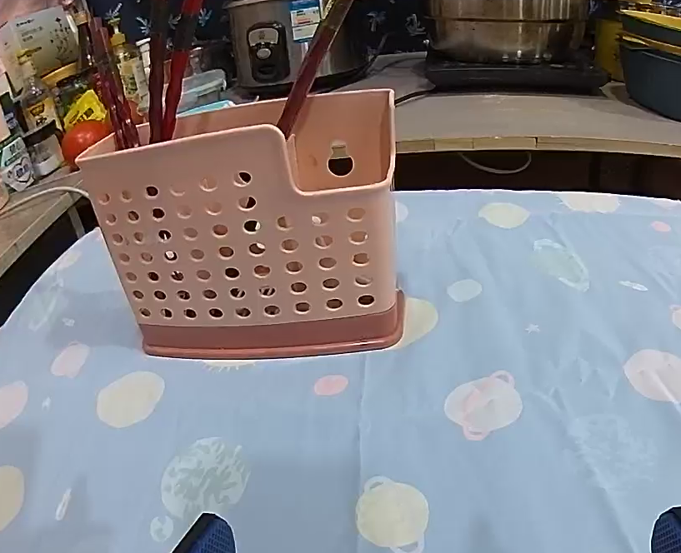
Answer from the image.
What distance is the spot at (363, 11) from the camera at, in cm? 86.2
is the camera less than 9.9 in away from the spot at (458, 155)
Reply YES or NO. NO
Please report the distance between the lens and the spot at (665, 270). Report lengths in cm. 34.2
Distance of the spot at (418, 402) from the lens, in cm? 26.9
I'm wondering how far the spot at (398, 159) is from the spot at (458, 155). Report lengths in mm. 70
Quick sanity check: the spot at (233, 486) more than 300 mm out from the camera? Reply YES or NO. NO
